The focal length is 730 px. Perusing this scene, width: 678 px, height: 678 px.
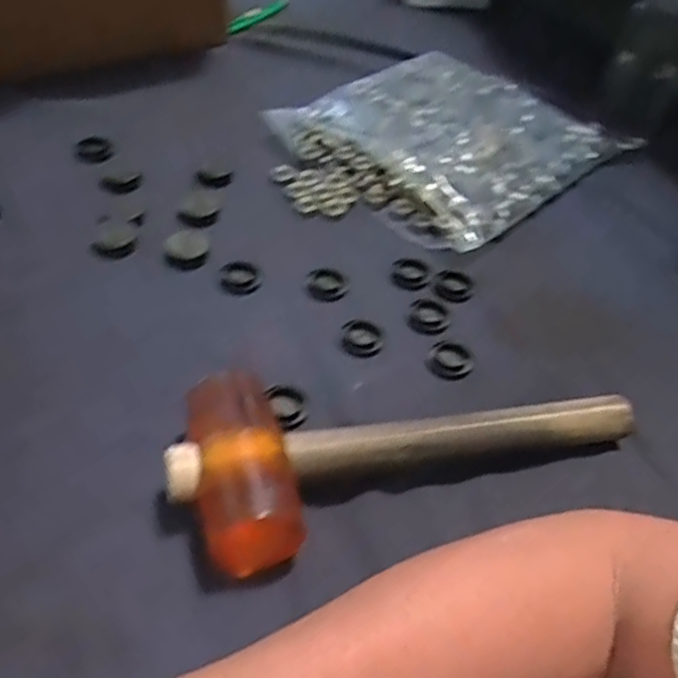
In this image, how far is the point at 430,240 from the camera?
62.4cm

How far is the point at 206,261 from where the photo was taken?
1.884 feet

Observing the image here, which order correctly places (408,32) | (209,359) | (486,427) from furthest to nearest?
(408,32) > (209,359) > (486,427)

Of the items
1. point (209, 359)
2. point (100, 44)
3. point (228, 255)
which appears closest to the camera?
point (209, 359)

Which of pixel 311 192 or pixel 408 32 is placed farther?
pixel 408 32

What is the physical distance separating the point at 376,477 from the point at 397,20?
2.566 feet

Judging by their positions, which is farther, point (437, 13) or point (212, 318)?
point (437, 13)

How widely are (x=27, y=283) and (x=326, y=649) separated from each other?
0.394 metres

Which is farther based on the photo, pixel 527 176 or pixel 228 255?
pixel 527 176

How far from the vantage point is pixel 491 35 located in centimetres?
104.0

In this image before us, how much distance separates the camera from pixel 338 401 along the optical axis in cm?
49.9

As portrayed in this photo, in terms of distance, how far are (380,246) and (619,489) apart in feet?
0.881

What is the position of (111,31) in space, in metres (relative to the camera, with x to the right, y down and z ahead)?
(-0.243, -0.328, 0.774)

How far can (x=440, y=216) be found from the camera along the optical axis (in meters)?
0.623

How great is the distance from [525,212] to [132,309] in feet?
1.185

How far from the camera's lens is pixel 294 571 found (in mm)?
403

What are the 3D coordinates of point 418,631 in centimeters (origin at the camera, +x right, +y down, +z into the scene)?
(2.8, 10.4, 25.9)

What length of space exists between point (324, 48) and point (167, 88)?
197mm

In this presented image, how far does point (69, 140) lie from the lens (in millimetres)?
670

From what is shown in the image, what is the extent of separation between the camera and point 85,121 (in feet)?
2.281

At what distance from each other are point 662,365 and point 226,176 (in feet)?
1.365

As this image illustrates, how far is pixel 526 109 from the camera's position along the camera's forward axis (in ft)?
2.537

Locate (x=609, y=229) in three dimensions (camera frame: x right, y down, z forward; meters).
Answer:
(0.254, -0.103, 0.682)
